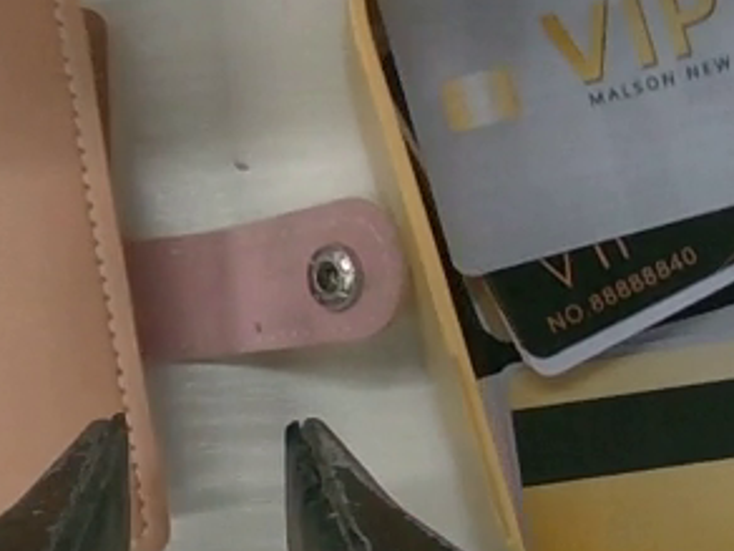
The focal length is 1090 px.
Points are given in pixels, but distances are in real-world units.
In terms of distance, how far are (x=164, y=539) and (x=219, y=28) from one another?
0.09 meters

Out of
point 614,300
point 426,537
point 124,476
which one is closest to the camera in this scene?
point 426,537

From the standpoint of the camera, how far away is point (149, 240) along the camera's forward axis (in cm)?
18.9

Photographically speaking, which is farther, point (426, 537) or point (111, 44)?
point (111, 44)

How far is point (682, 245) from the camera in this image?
6.89 inches

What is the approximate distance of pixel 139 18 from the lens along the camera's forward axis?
193mm

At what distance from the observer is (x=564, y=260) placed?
17.4cm

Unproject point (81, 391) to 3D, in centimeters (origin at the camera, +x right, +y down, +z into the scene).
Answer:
(-4.5, 1.8, 16.4)

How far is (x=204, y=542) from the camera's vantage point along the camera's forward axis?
18.7 centimetres

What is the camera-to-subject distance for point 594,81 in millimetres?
175

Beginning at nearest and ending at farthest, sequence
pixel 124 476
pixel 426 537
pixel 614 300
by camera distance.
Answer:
pixel 426 537, pixel 124 476, pixel 614 300

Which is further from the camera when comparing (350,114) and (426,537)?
(350,114)

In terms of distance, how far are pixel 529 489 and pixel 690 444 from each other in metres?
0.03

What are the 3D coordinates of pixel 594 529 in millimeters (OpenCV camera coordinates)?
(37, 42, 183)

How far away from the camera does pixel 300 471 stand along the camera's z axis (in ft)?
0.40

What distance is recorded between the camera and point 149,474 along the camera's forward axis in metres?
0.17

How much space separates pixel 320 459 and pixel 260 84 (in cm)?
9.0

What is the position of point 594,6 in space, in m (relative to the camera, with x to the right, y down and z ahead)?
(0.034, -0.042, 0.176)

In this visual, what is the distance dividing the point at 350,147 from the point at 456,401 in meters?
0.05

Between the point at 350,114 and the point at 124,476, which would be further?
the point at 350,114

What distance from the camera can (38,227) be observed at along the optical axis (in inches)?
6.54

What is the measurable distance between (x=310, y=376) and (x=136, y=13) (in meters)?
0.07
